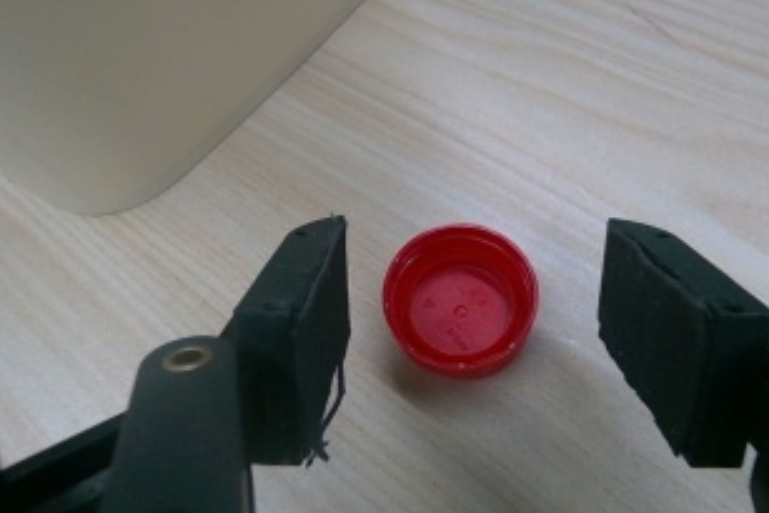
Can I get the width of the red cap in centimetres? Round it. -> 3 centimeters
